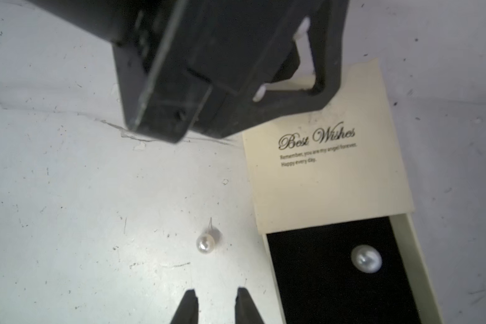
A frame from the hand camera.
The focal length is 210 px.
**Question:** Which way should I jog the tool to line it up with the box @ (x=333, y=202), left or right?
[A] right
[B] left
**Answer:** A

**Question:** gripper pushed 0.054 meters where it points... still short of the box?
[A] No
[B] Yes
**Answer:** A

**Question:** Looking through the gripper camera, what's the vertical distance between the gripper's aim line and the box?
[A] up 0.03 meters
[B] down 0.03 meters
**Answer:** A

